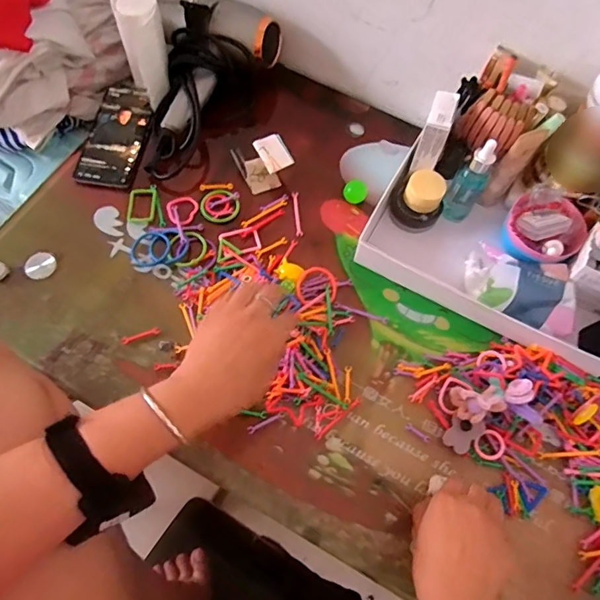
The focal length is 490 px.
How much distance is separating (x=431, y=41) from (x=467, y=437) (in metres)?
0.450

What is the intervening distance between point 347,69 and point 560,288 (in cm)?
39.2

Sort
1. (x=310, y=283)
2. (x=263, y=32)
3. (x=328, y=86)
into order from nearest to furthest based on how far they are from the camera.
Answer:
(x=310, y=283)
(x=263, y=32)
(x=328, y=86)

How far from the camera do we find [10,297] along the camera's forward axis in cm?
54.7

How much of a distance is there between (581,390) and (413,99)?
0.414 metres

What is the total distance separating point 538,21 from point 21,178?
67.6 cm

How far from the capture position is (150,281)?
0.561 m

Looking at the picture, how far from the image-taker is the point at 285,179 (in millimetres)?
626

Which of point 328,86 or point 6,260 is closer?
point 6,260

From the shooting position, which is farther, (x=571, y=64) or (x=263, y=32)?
(x=263, y=32)

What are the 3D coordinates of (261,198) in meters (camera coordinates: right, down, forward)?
(-0.048, -0.127, 0.613)

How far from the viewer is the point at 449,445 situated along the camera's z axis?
0.497 meters

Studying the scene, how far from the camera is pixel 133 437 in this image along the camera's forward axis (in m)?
0.352

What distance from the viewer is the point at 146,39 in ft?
1.913

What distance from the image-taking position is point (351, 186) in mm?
606

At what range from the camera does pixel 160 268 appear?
575 millimetres

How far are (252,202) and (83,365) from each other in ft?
0.893

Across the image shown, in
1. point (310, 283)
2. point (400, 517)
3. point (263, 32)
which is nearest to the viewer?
point (400, 517)

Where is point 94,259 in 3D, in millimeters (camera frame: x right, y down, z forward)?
(-241, -48, 575)

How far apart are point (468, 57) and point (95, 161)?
0.467 m

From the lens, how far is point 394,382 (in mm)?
532

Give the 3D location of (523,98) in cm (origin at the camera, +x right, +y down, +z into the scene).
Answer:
(23.7, -21.4, 52.0)

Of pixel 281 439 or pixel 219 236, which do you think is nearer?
pixel 281 439
